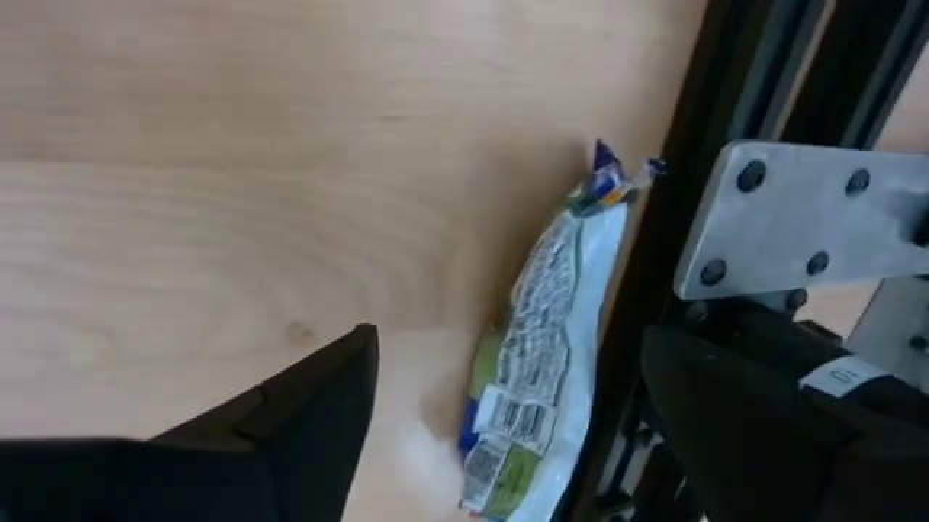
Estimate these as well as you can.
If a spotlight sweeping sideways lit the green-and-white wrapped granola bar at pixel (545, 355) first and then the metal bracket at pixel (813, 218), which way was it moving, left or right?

Right.

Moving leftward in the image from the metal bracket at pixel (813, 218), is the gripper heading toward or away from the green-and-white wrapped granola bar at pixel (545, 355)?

Toward.

